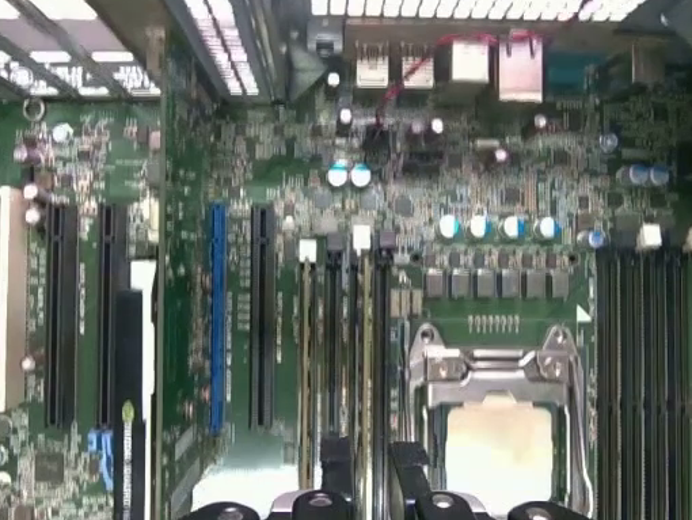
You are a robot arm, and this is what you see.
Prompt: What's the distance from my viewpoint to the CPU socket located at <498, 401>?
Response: 8.6 inches.

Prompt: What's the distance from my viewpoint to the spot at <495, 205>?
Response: 8.9 inches.

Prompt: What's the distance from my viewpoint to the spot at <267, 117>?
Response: 8.8 inches.

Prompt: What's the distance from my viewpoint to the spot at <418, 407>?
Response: 8.7 inches.

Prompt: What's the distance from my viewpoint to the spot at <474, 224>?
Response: 8.6 inches.

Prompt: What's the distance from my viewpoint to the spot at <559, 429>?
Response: 8.8 inches.

